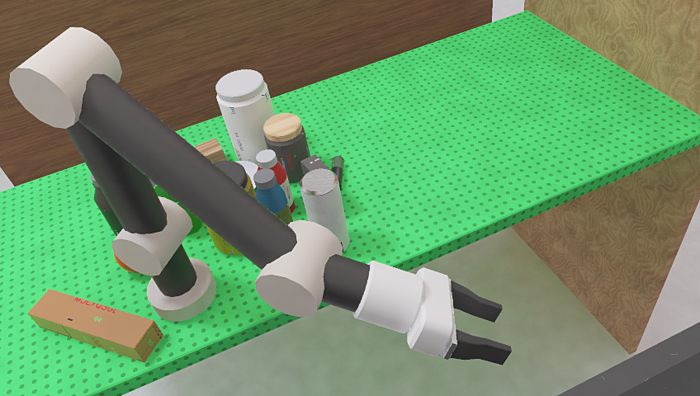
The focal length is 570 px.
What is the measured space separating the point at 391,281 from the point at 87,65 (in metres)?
0.371

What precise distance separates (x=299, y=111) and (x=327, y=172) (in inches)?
14.96

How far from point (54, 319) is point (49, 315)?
1.4 centimetres

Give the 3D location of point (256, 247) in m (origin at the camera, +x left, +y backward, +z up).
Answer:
(0.096, -0.581, -0.050)

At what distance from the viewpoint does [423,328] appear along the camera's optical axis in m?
0.574

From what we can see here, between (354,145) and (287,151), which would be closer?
(287,151)

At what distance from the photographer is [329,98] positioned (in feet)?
3.770

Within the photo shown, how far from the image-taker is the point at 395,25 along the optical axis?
138.3 cm

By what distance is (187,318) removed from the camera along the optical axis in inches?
31.24

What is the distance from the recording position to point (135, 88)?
1.219 m

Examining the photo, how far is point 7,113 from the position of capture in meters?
1.144

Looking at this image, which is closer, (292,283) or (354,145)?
(292,283)

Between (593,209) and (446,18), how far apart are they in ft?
1.930

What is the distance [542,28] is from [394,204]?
24.03 inches

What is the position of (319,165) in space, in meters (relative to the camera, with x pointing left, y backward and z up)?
(0.048, -0.884, 0.051)

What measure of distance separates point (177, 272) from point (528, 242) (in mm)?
1224

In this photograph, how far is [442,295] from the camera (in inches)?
24.23

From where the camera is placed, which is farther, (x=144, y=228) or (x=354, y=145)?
(x=354, y=145)

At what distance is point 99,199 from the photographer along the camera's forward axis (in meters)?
0.862

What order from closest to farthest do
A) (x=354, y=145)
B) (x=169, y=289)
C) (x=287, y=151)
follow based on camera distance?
(x=169, y=289)
(x=287, y=151)
(x=354, y=145)

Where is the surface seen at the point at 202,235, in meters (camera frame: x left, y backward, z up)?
(0.237, -0.915, -0.060)

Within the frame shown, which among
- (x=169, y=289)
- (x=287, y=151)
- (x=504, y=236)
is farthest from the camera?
(x=504, y=236)

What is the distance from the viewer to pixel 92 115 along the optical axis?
1.822 feet
